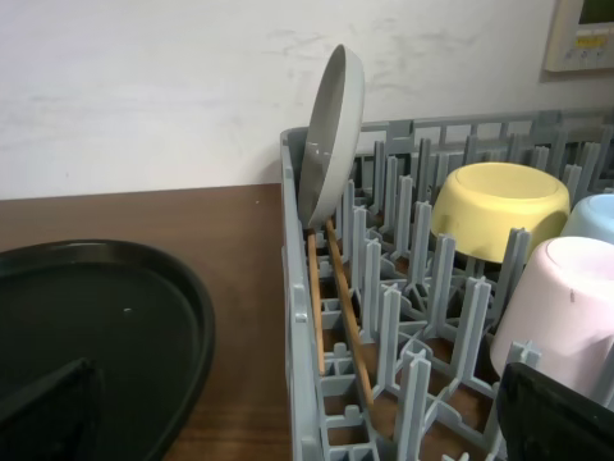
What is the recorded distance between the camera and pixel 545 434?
0.257 ft

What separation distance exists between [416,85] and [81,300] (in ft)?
1.577

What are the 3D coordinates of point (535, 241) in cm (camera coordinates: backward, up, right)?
(-32.8, -0.9, 17.9)

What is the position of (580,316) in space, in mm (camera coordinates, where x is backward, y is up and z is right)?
(-218, -45, 142)

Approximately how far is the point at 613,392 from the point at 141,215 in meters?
0.529

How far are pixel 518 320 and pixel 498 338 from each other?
0.095 feet

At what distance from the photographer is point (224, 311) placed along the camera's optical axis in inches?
14.87

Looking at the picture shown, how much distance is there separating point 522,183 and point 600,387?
21.2cm

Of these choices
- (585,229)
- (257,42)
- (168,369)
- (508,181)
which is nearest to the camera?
(585,229)

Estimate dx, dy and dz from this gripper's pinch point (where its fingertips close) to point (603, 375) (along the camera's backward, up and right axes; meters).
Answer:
(-0.080, -0.026, 0.126)

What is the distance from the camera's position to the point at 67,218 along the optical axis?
562 mm

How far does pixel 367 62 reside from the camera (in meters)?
0.546

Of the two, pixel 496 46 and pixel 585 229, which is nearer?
pixel 585 229

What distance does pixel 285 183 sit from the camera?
362mm

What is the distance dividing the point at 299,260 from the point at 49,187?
1.758ft

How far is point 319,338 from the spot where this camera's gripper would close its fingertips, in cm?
22.3

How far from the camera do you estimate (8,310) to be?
1.275ft

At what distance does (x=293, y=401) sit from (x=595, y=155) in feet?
1.494

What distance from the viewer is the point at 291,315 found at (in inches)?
8.51

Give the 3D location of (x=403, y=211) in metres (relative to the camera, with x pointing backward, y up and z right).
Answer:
(-0.399, 0.018, 0.092)

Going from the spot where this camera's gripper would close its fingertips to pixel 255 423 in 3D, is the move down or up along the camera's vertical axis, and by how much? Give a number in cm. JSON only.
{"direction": "down", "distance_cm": 9.5}

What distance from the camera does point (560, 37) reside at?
0.519 metres

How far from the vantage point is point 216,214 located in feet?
1.795

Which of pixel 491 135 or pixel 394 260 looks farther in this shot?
pixel 491 135

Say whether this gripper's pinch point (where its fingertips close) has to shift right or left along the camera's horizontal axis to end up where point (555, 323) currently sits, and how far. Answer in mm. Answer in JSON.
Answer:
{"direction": "right", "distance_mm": 137}

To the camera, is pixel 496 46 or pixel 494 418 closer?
pixel 494 418

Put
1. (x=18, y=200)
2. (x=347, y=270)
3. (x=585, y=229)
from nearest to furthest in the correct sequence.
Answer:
(x=585, y=229) < (x=347, y=270) < (x=18, y=200)
